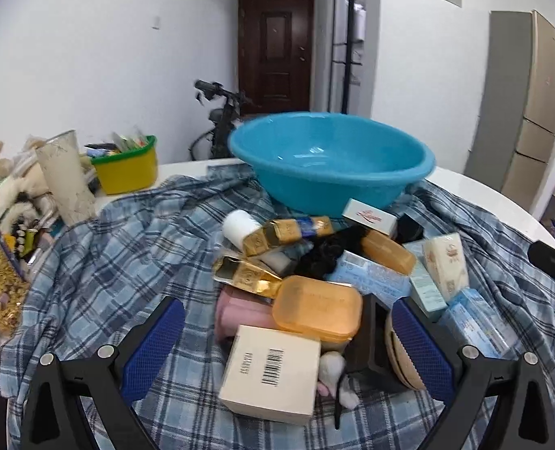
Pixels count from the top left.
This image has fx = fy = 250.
far object the yellow-green tub @ (127, 167) vs the empty blue basin @ (332, 159): the empty blue basin
the point at (188, 295) distance from lens: 9.6 inches
straight-line distance the bicycle @ (224, 114) to the plaid cloth @ (127, 244): 36.0 inches
range to the cream barcoded box @ (271, 372): 5.4 inches
the orange soap case @ (318, 311) camera distance: 6.4 inches
farthest of the plaid cloth @ (127, 244) and the bicycle @ (224, 114): the bicycle
the point at (190, 141) or the amber soap @ (389, 252) farther away: the point at (190, 141)
